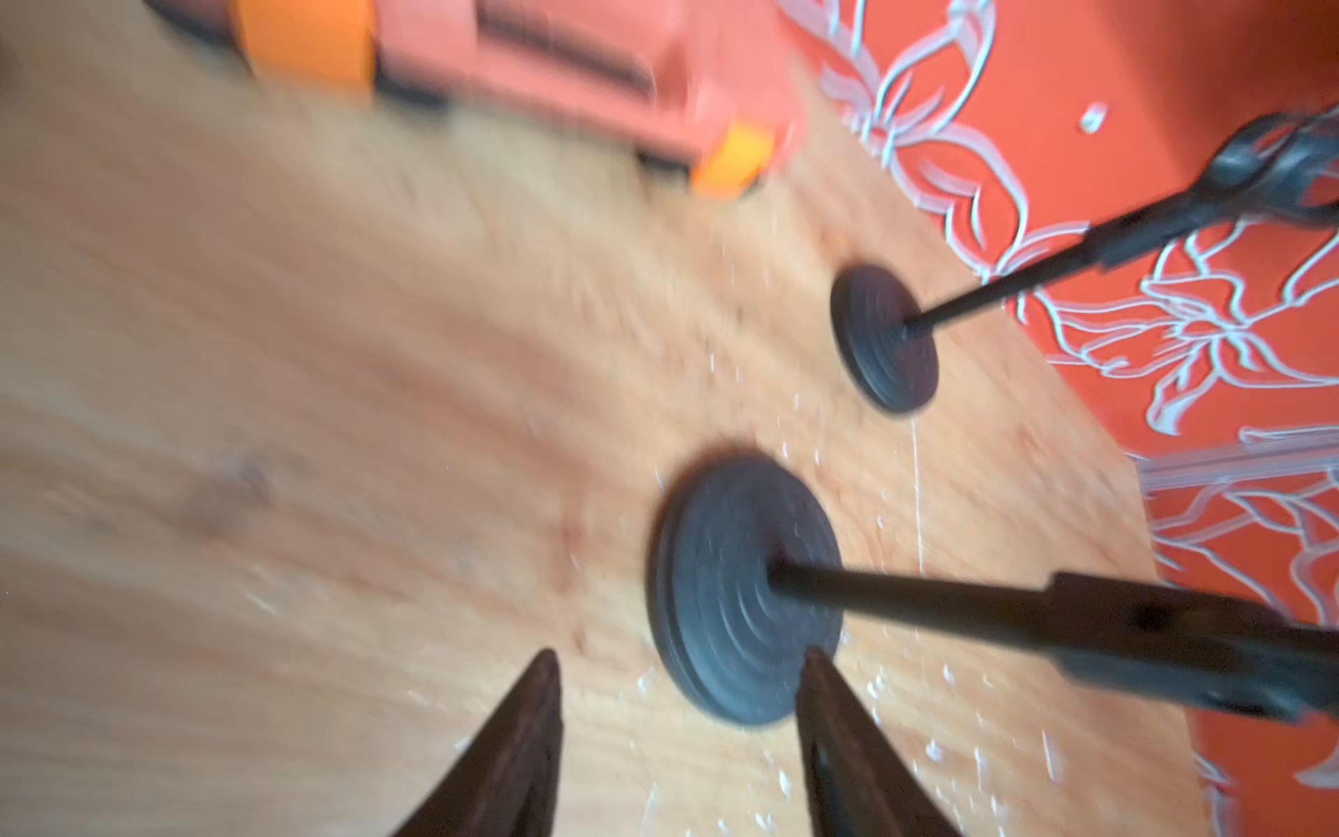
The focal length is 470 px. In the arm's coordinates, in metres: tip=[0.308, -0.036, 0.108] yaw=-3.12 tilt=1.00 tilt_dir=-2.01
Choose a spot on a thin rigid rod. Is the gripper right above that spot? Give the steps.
Thin rigid rod: at (906, 588)
Where the gripper would land: (526, 644)
Gap right in the picture ≈ 0.105 m
Gap up in the picture ≈ 0.016 m
Picture right, in the arm's axes = (cos(yaw), sin(yaw)) = (cos(-3.12), sin(-3.12)) = (-1.000, -0.022)
Picture up, in the arm's axes = (-sin(yaw), cos(yaw)) = (0.022, -1.000)
Move = gap right × picture right + gap up × picture up = 0.105 × (-1.000, -0.022) + 0.016 × (0.022, -1.000) = (-0.105, -0.018) m
Goal = tip + move = (0.308, -0.036) + (-0.105, -0.018) = (0.203, -0.054) m
Distance to move = √((-0.105)² + (-0.018)²) = 0.107 m
Lined up (within 0.02 m)? 0.107 ≥ 0.02, so no
